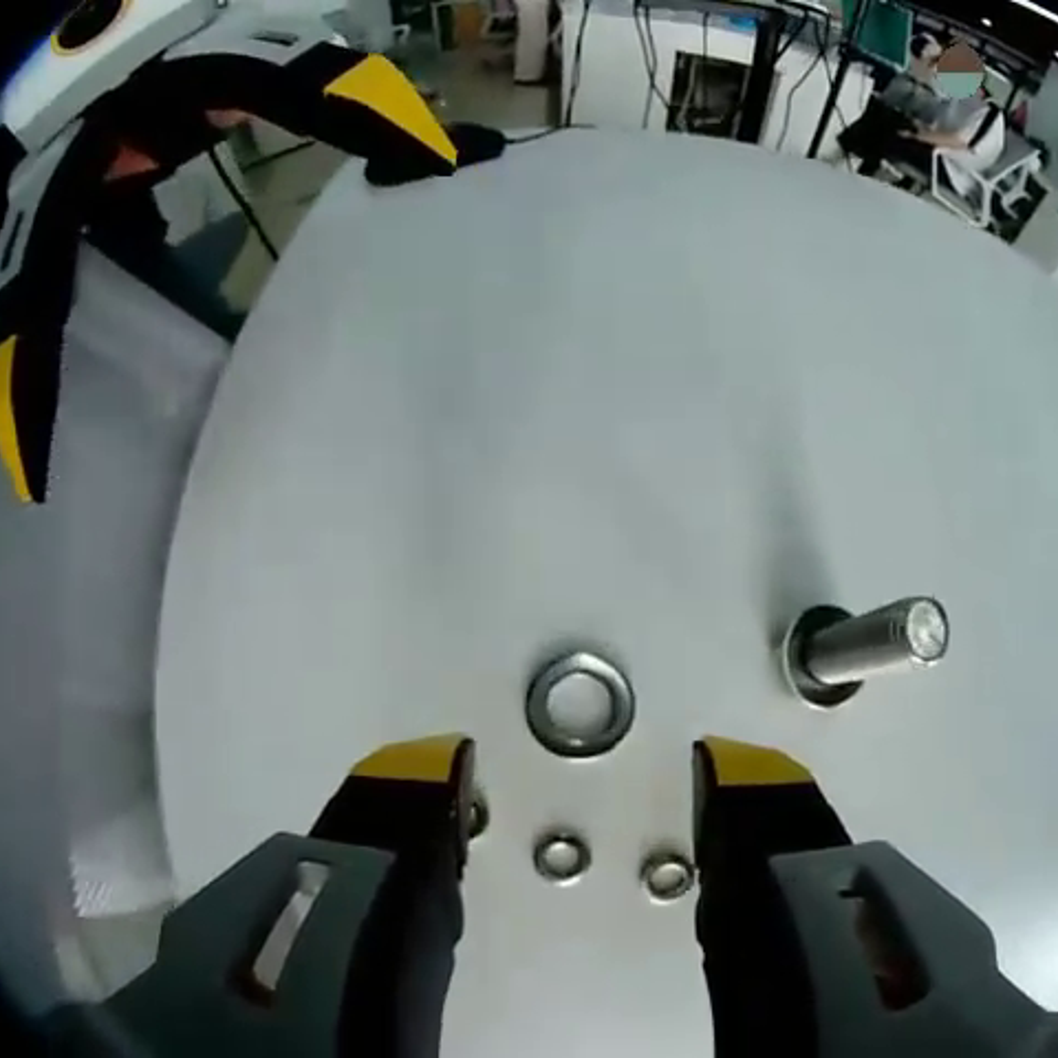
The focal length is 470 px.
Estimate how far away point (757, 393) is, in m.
0.19
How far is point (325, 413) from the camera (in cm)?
19.2
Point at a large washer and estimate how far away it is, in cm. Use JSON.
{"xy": [583, 702], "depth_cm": 15.0}
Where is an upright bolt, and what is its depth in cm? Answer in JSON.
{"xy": [871, 644], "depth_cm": 10.1}
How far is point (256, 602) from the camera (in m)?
0.16
